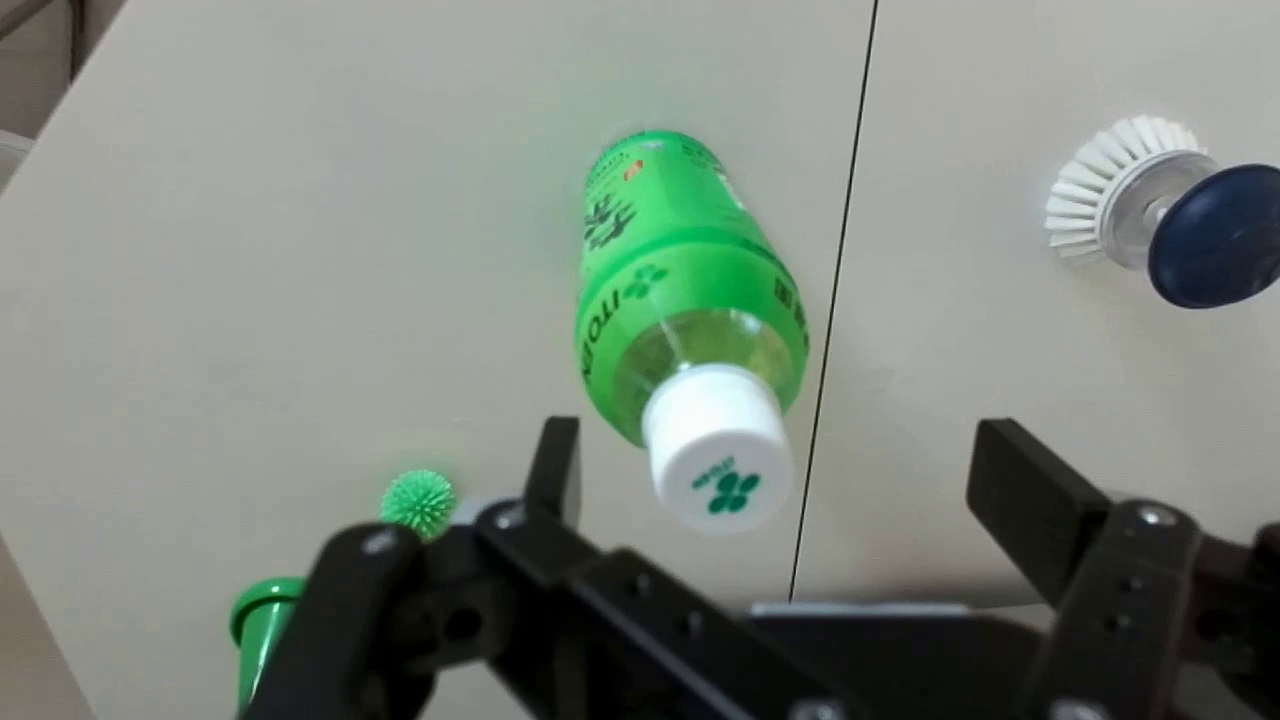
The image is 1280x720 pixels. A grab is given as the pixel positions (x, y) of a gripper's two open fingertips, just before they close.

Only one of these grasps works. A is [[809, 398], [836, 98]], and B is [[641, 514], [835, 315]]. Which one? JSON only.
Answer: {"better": "B", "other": "finger_hits_object"}

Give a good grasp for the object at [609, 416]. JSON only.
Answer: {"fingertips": [[531, 383], [874, 338]]}

